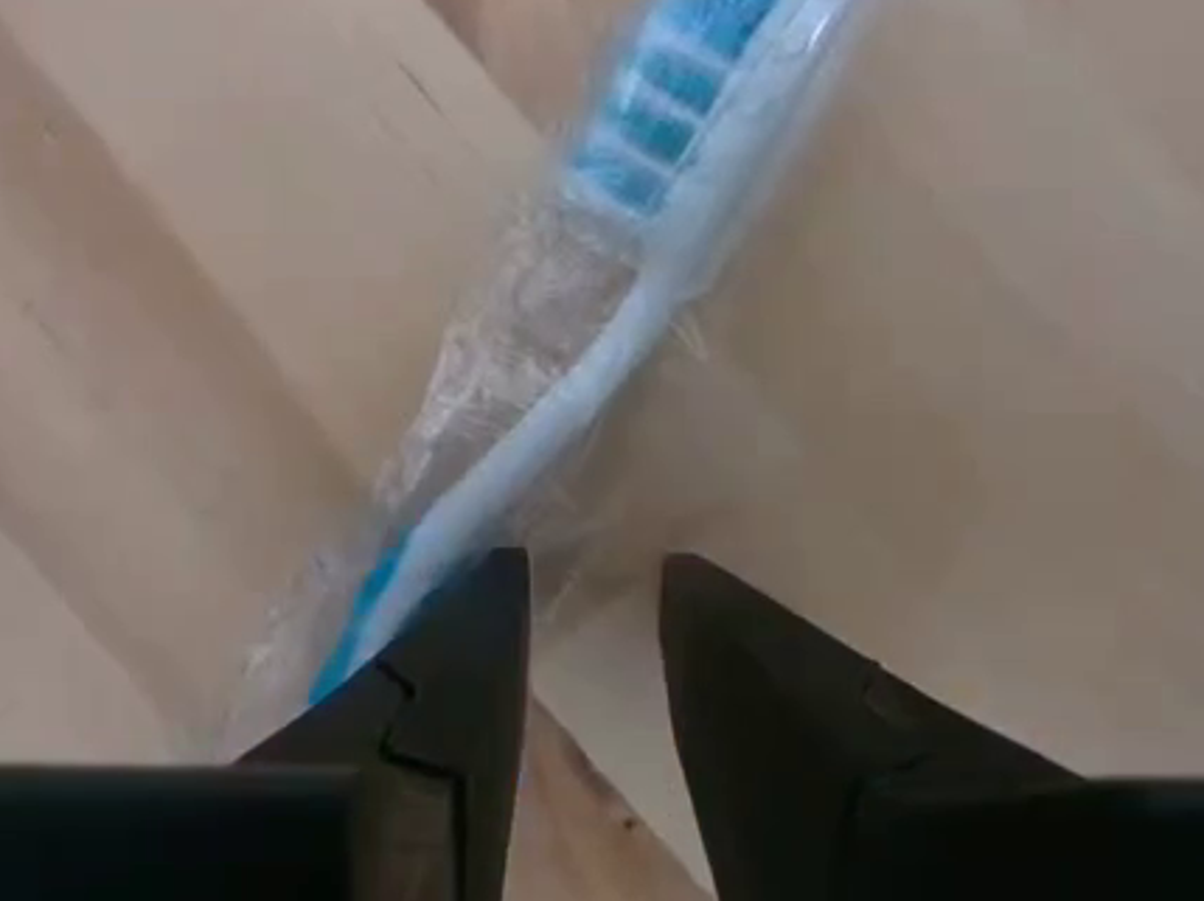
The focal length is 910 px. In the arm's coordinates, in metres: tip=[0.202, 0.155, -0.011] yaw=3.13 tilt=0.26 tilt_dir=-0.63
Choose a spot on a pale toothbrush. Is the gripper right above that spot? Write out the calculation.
Pale toothbrush: pixel (562, 399)
Where the gripper would land: (620, 579)
Error right in the image ≈ -0.006 m
Error up in the image ≈ 0.023 m
Image right, in the arm's axes = (cos(yaw), sin(yaw)) = (cos(3.13), sin(3.13)) = (-1.000, 0.012)
Image up, in the arm's axes = (-sin(yaw), cos(yaw)) = (-0.012, -1.000)
Move = error right × image right + error up × image up = -0.006 × (-1.000, 0.012) + 0.023 × (-0.012, -1.000) = (0.006, -0.023) m
Target = tip + move = (0.202, 0.155) + (0.006, -0.023) = (0.208, 0.132) m
Distance to move = √(0.006² + (-0.023)²) = 0.024 m
Lined up (within 0.02 m)? 0.024 ≥ 0.02, so no
